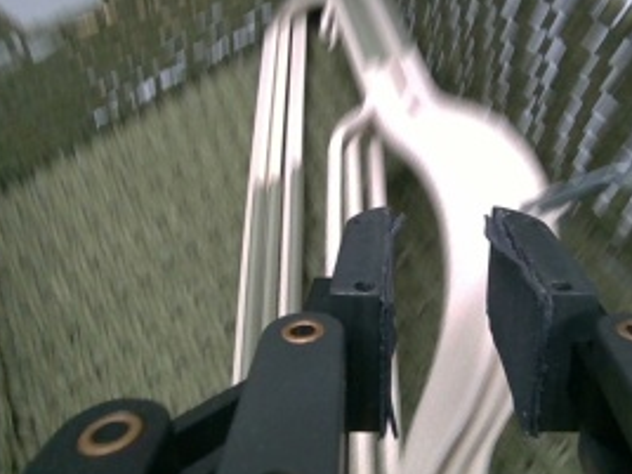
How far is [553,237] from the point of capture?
0.09m

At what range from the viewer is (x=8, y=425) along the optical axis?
0.25m

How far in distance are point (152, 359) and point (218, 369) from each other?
0.03 m

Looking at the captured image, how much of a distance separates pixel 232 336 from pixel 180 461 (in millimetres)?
178

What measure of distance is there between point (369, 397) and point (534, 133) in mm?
177

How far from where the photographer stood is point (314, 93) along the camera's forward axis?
0.30 meters

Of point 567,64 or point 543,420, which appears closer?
point 543,420

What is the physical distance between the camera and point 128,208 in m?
0.29

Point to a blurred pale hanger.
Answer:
[444, 156]

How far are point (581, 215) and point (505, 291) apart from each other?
0.16 meters

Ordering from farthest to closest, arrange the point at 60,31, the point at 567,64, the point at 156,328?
the point at 60,31 → the point at 156,328 → the point at 567,64

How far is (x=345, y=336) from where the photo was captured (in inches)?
2.98

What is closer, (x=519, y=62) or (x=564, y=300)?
(x=564, y=300)

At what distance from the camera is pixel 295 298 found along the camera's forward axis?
0.24 metres

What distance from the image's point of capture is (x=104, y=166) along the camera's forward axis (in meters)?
0.31

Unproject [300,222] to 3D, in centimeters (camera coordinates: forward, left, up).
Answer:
(26.0, 0.7, 0.7)

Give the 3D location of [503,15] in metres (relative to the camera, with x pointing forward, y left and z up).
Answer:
(0.184, -0.071, 0.085)

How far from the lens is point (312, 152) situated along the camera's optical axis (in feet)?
0.92
